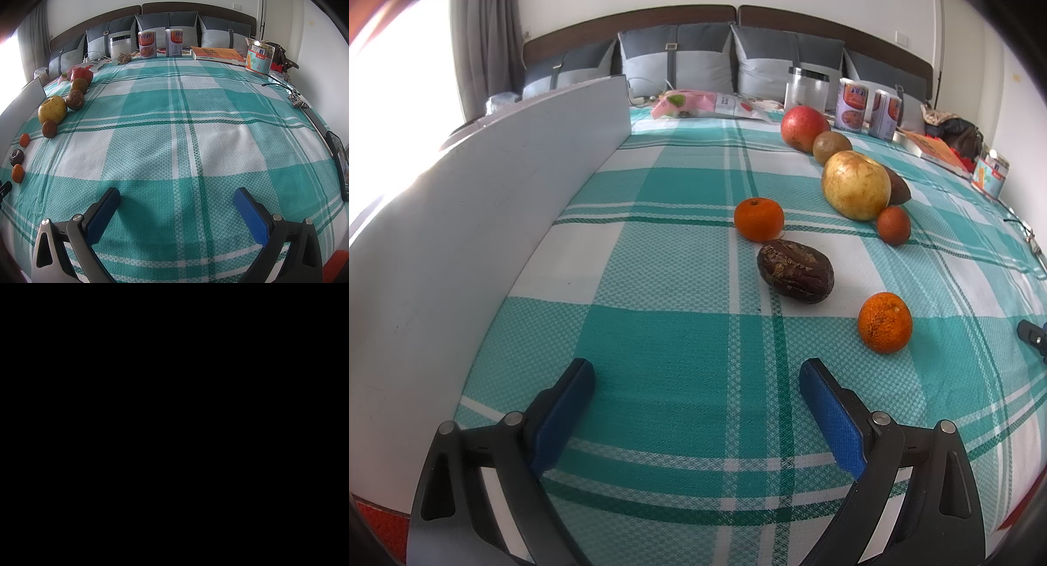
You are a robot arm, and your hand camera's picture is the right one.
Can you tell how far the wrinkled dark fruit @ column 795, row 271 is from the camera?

Approximately 126 millimeters

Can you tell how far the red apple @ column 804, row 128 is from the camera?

Approximately 269 millimeters

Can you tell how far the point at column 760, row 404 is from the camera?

Approximately 104 millimeters

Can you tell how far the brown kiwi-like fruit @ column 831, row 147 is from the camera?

Approximately 242 millimeters

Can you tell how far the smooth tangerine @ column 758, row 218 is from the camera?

Approximately 162 millimeters

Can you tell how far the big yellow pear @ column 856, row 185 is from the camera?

Approximately 168 millimeters

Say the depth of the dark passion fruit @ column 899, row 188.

Approximately 193 millimeters

